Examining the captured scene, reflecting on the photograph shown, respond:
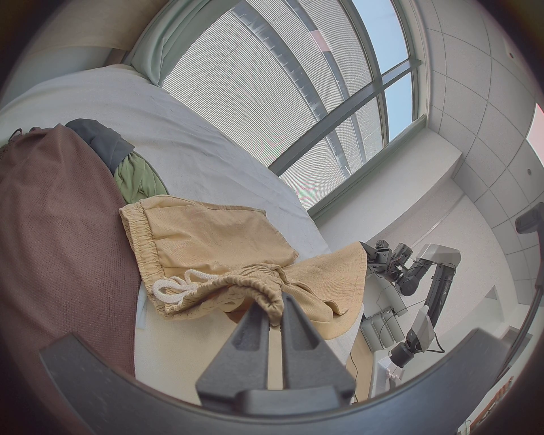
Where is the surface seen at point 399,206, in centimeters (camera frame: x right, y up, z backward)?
(177.6, 15.3, -164.7)

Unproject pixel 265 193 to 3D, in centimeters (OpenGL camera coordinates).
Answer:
(-3.4, 13.6, -80.2)

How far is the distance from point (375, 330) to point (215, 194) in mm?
2736

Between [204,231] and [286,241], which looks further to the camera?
[286,241]

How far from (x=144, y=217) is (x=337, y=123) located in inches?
67.49

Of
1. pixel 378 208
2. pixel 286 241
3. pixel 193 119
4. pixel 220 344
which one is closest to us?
pixel 220 344

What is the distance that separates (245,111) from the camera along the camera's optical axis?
103.0 cm

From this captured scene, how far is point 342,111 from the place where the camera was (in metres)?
1.23

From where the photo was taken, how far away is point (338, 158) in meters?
1.74

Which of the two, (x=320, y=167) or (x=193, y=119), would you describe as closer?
(x=193, y=119)

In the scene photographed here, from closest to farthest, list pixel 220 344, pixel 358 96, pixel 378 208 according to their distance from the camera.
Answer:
pixel 220 344, pixel 358 96, pixel 378 208

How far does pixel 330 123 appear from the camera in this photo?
1290 mm

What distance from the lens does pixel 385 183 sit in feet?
5.91

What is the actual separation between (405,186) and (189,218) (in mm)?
2532

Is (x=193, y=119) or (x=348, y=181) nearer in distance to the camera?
(x=193, y=119)

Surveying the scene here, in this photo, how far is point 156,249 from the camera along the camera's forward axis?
0.510ft

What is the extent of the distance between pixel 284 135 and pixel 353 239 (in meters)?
1.64

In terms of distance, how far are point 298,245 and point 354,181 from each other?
183.0 cm

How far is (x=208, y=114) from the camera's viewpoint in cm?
92.7

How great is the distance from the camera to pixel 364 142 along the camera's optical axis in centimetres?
168.4

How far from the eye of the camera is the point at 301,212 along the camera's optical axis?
1.28m

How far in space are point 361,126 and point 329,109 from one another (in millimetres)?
555

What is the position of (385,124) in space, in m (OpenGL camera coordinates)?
(1.612, 1.325, -1.536)
